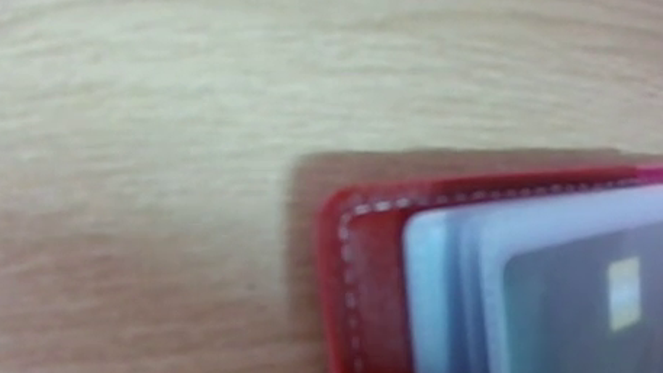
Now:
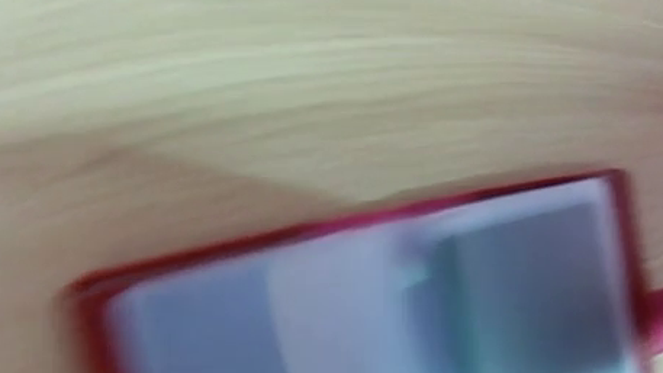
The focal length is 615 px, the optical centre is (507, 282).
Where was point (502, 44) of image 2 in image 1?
out of view
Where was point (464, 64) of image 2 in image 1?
out of view
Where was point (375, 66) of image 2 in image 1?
out of view
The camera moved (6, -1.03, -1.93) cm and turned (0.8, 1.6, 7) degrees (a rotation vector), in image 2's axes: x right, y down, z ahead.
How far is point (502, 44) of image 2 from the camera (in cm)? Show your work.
Match in image 1: out of view, so can't triangulate
Depth ≈ 16.1 cm
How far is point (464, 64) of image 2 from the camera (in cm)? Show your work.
Match in image 1: out of view, so can't triangulate
Depth ≈ 15.3 cm
